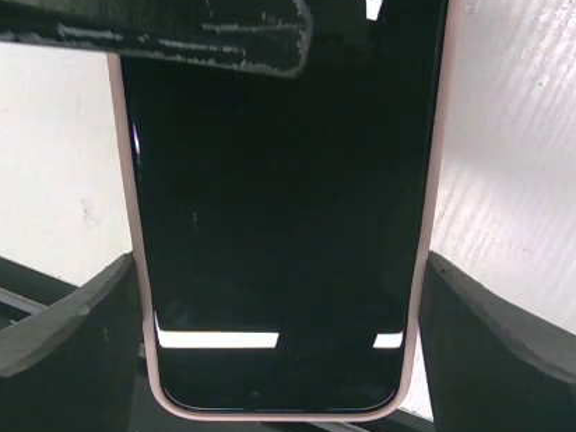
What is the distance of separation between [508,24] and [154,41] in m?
0.132

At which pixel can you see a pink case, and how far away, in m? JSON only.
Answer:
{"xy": [435, 137], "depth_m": 0.121}

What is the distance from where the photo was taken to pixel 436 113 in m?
0.119

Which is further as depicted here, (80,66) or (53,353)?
(80,66)

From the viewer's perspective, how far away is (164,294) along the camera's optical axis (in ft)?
0.448

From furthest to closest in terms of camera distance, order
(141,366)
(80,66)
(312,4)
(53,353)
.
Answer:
(141,366), (80,66), (312,4), (53,353)

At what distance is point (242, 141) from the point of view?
0.390 feet

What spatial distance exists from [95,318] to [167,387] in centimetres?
5.8

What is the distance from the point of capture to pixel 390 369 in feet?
0.478

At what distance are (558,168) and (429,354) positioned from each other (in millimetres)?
99

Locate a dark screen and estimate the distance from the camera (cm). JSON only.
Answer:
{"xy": [281, 165], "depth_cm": 12.2}

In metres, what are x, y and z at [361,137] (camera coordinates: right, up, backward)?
(0.016, 0.017, -0.120)

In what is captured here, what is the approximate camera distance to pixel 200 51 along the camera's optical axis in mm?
94

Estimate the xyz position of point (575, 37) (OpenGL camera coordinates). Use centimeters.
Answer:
(9.3, 5.8, -17.3)

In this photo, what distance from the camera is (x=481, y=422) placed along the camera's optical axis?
98 millimetres

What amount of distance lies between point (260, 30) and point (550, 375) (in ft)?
0.234

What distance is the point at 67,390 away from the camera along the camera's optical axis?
90 millimetres

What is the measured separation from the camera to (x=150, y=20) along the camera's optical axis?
8.9cm
